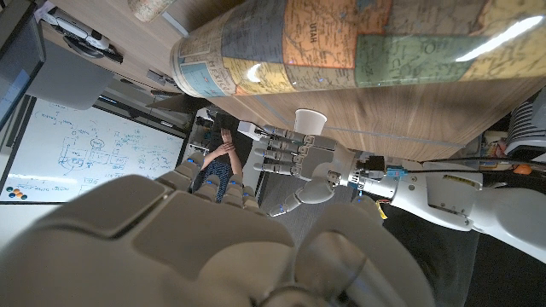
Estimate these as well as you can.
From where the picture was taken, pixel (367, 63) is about 12.5 cm away.
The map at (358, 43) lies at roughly 11.8 cm from the camera.
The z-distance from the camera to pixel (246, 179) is 188.4 cm.
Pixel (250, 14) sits 16.8 cm from the camera.
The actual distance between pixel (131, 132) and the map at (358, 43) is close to 201.6 cm.
